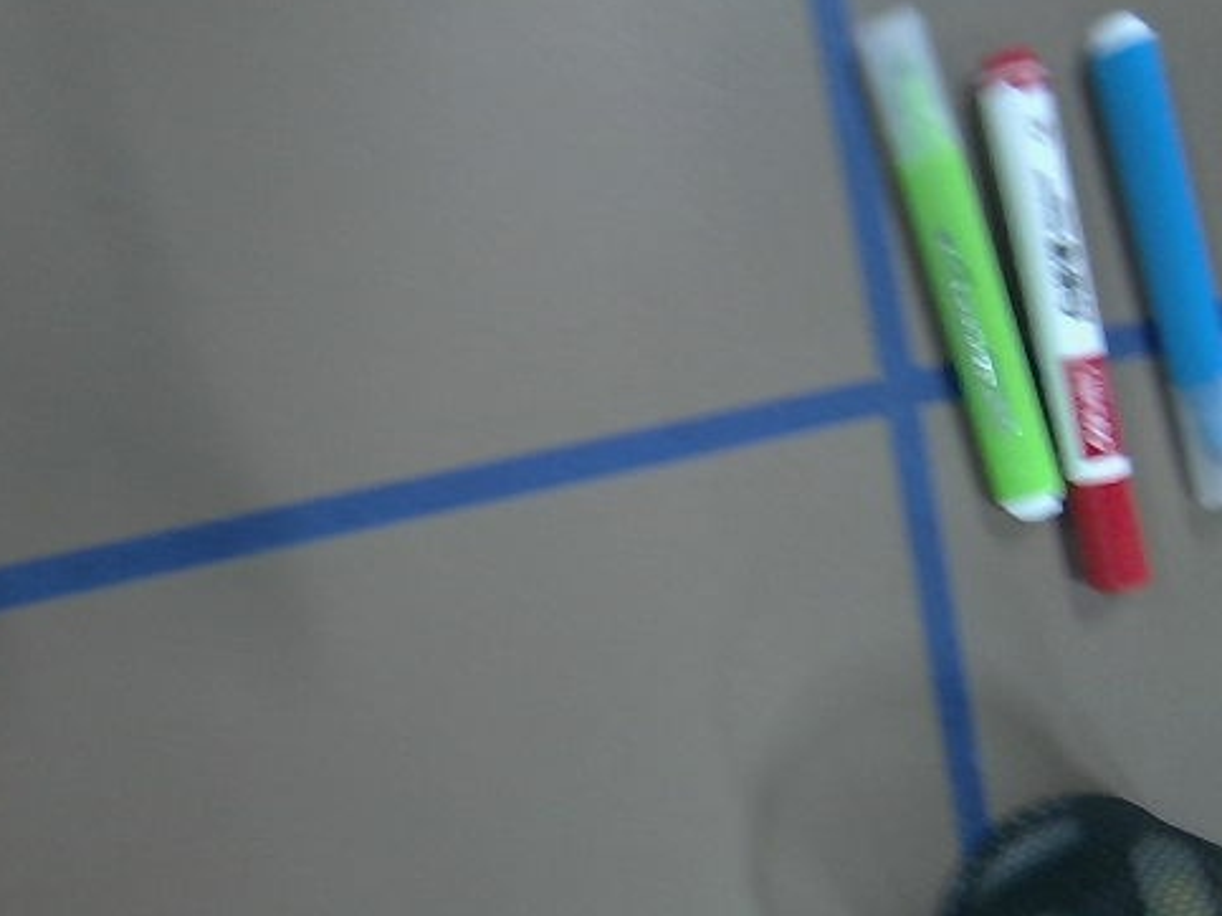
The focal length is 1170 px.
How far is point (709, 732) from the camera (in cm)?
30.8
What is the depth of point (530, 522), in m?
0.296
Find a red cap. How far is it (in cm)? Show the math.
Location: (1104, 514)
Edges: (1098, 484), (1119, 591)
Apparent size = sqrt((1119 - 1098)^2 + (591 - 484)^2) = 109 px
Real size ≈ 3.0 cm
Distance = focal length * real size / apparent size = 1170 * 3.0 / 109 = 32.2 cm
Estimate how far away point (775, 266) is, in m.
0.303
